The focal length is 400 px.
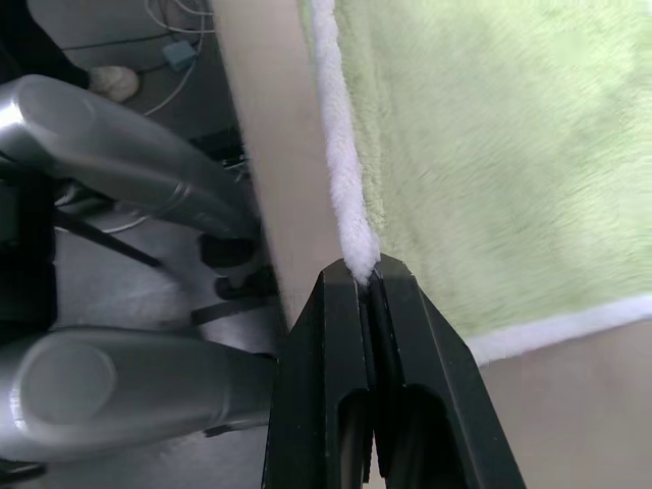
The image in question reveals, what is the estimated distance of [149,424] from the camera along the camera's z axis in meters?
0.339

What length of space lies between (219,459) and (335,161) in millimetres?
942

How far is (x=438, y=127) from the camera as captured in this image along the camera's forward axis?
0.136m

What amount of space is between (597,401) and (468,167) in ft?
0.325

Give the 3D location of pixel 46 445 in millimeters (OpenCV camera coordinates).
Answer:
(-197, 145, 284)

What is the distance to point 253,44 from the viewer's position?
212 millimetres

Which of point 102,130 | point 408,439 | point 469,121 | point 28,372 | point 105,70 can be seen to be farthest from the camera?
point 105,70

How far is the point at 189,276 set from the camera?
3.177 ft

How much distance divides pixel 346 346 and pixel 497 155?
0.098 metres

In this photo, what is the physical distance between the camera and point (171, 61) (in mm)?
1196

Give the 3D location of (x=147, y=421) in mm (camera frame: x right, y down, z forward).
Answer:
(-147, 150, 337)

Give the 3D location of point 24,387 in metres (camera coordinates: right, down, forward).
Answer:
(-0.210, 0.102, 0.282)

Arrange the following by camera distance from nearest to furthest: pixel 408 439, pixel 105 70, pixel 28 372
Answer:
pixel 408 439 → pixel 28 372 → pixel 105 70

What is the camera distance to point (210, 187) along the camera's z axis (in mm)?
562

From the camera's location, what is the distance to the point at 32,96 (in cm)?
35.4

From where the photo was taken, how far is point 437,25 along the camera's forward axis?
157mm

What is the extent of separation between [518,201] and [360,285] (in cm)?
7.5

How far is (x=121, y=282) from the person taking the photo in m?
0.971

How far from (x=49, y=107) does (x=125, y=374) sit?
25.2 centimetres

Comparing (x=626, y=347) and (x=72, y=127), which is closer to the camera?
(x=626, y=347)

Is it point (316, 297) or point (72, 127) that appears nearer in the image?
point (316, 297)

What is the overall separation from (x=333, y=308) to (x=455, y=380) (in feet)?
0.074

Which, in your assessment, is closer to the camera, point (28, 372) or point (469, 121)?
point (469, 121)
